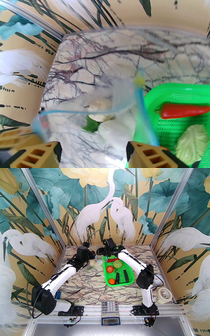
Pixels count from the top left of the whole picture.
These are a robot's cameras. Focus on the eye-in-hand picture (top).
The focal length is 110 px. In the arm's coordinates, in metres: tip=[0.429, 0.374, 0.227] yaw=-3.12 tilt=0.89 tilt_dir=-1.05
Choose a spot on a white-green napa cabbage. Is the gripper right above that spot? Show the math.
White-green napa cabbage: pixel (115, 127)
Where the gripper would land: (137, 121)
Gap right in the picture ≈ -0.061 m
Gap up in the picture ≈ -0.014 m
Picture right, in the arm's axes = (cos(yaw), sin(yaw)) = (cos(-3.12), sin(-3.12)) = (-1.000, -0.022)
Picture up, in the arm's axes = (-sin(yaw), cos(yaw)) = (0.022, -1.000)
Move = gap right × picture right + gap up × picture up = -0.061 × (-1.000, -0.022) + (-0.014) × (0.022, -1.000) = (0.061, 0.015) m
Target = tip + move = (0.429, 0.374) + (0.061, 0.015) = (0.490, 0.389) m
Distance to move = √(0.061² + 0.015²) = 0.063 m
Lined up (within 0.02 m)? 0.063 ≥ 0.02, so no
